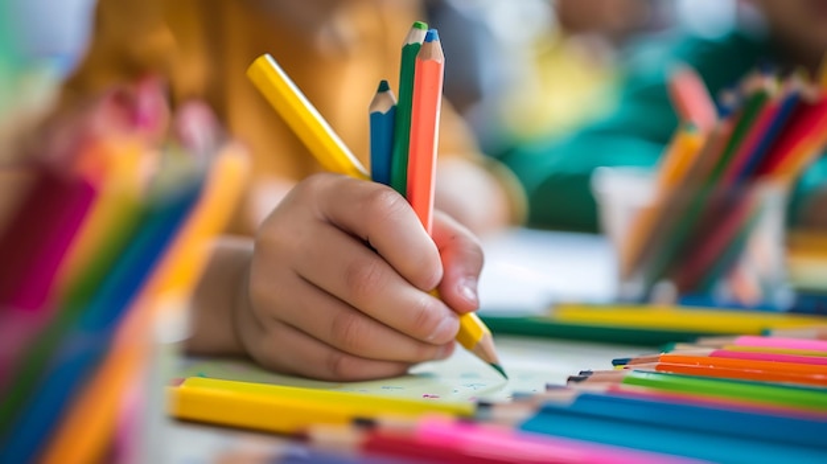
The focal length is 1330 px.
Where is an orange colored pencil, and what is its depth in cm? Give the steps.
Location: (426, 127)
Edges: (423, 225), (431, 29)
Apparent size = sqrt((431 - 423)^2 + (225 - 29)^2) = 196 px
True size: about 7.0 cm
Depth = focal length * true size / apparent size = 1330 * 7.0 / 196 = 47.5 cm
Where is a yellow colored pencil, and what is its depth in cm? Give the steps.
Location: (345, 165)
Edges: (255, 60), (503, 374)
Apparent size = sqrt((503 - 255)^2 + (374 - 60)^2) = 400 px
True size: about 15.1 cm
Depth = focal length * true size / apparent size = 1330 * 15.1 / 400 = 50.2 cm
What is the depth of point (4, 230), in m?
0.318
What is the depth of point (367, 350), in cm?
50.3
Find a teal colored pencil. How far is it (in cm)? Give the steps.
Location: (406, 107)
Edges: (396, 191), (414, 23)
Apparent size = sqrt((414 - 396)^2 + (191 - 23)^2) = 169 px
True size: about 6.1 cm
Depth = focal length * true size / apparent size = 1330 * 6.1 / 169 = 48.0 cm
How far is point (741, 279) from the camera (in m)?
0.737
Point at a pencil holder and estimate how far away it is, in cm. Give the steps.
Location: (695, 239)
Edges: (600, 213), (782, 266)
Apparent size = sqrt((782 - 600)^2 + (266 - 213)^2) = 190 px
True size: about 10.5 cm
Depth = focal length * true size / apparent size = 1330 * 10.5 / 190 = 73.5 cm
